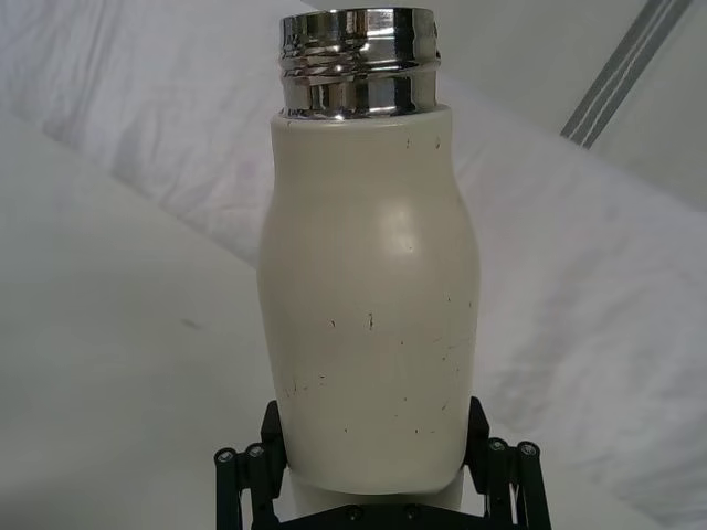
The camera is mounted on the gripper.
what is distance of the spot at pixel column 599, row 457 to the camera
(in m)
~0.555 m.

Where along the depth axis is the thermos at column 370, row 320, counting from the camera? (in m)
~0.117 m.

What margin of depth does the spot at pixel column 28, row 281 have over the spot at pixel column 298, row 130? (in m)
~0.248 m.

hey which is further back, the spot at pixel column 248, row 64 or the spot at pixel column 396, row 369
The spot at pixel column 248, row 64.

Checking: how far is the spot at pixel column 327, row 19 from my camera right now? (in m)
~0.101 m.

How far from the camera would you say the spot at pixel column 614, row 109 is? (in m)
~0.636 m.

